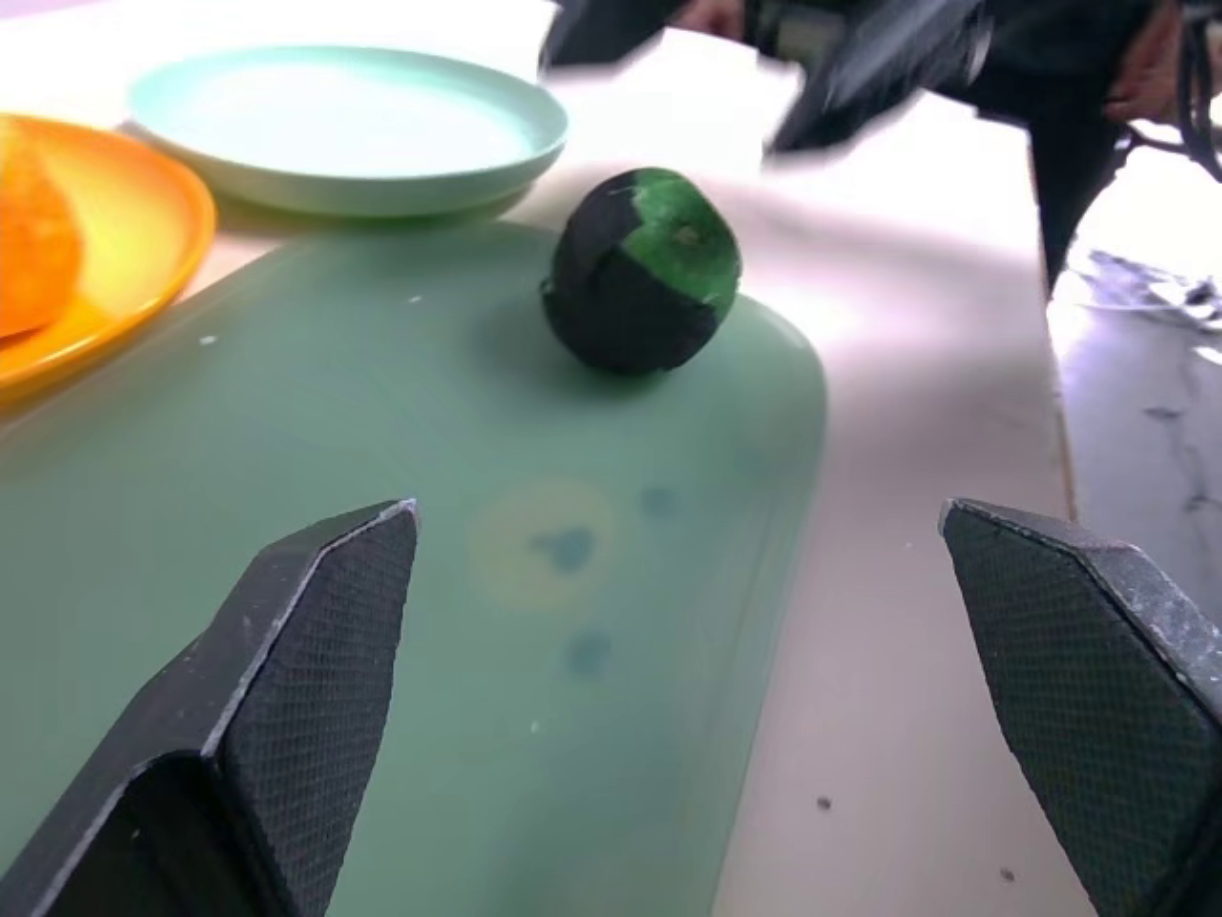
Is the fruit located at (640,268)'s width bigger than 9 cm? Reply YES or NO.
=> NO
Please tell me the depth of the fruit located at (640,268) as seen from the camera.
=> roughly 8 in
